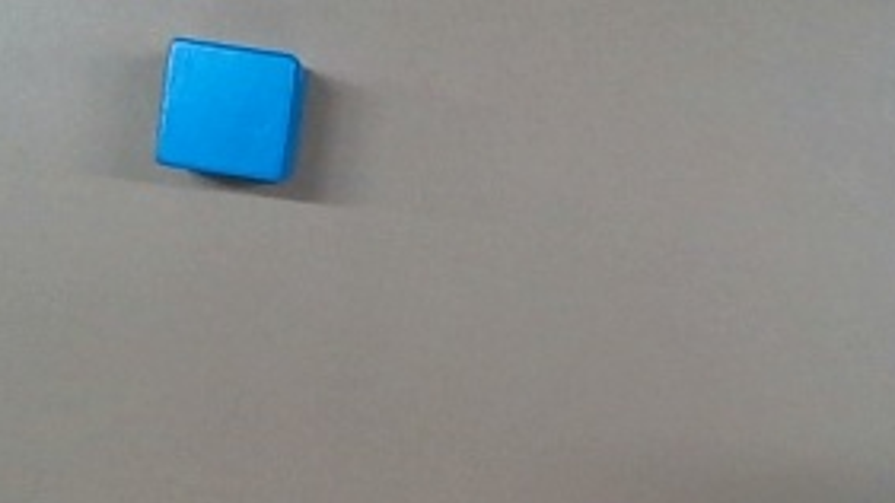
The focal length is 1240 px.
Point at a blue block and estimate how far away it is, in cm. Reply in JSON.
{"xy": [227, 97], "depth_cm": 47.5}
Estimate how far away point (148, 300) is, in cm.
52.8
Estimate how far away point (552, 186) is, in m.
0.526
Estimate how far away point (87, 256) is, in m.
0.525
